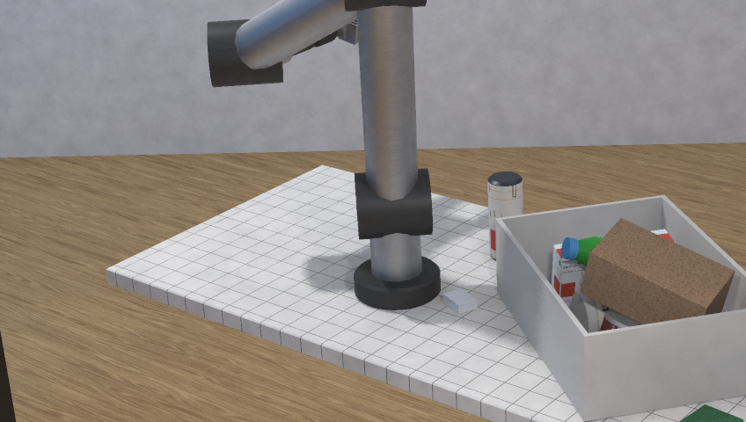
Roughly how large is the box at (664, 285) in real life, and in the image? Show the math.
Real span ≈ 18.3 cm
Endpoints: (590, 251), (719, 311)
Apparent span = √((719 − 590)² + (311 − 251)²) = 142 px
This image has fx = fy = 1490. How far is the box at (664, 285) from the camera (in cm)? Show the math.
Distance = focal length × real span / apparent span = 1490 × 18.3 / 142 = 192.0 cm
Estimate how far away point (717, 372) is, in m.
1.881
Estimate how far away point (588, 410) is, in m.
1.860
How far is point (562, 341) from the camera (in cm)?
191.2
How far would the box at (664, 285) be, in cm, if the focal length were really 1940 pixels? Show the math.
Distance = focal length × real span / apparent span = 1940 × 18.3 / 142 = 250.0 cm
